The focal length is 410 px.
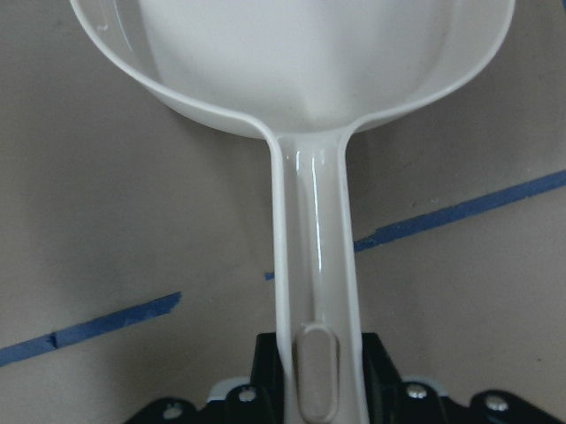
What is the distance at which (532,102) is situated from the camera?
270 mm

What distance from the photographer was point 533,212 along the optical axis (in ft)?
0.88

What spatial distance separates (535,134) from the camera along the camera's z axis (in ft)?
0.89

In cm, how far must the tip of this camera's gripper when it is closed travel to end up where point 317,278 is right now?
3.2

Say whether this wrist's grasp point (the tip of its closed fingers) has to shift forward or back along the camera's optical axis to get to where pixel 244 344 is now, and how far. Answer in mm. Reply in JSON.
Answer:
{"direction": "forward", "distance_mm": 91}

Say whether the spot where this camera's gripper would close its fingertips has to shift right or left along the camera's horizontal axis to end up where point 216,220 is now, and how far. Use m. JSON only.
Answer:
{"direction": "left", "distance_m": 0.055}

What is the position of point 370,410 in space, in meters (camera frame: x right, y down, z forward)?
(0.022, 0.050, 0.105)

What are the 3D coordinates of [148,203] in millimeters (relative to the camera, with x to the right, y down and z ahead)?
(-83, -6, 247)

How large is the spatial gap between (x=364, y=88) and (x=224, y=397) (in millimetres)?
202

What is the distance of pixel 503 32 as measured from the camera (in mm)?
197

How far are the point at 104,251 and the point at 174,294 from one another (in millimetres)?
49

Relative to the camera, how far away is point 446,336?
0.861 ft

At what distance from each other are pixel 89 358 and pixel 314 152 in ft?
0.60

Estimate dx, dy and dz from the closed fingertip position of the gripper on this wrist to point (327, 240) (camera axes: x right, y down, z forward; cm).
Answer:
(0.5, -4.6, 0.9)

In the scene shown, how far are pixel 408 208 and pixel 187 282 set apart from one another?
0.14 metres

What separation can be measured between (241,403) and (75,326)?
177mm

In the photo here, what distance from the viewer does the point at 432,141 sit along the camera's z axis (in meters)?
0.26

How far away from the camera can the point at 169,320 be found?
0.812 feet

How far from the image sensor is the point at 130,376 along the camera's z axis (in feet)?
0.80

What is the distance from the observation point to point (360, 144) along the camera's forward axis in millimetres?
259

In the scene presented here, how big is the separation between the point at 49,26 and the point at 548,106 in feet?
1.04

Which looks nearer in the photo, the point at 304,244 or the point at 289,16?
the point at 304,244

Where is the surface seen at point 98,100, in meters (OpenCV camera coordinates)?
(-0.111, -0.068, 0.244)

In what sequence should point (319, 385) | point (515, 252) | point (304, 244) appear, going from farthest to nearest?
1. point (515, 252)
2. point (304, 244)
3. point (319, 385)

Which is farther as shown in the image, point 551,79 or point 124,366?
point 551,79

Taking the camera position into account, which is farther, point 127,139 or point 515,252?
point 515,252

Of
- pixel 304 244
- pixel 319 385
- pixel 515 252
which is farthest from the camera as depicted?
pixel 515 252
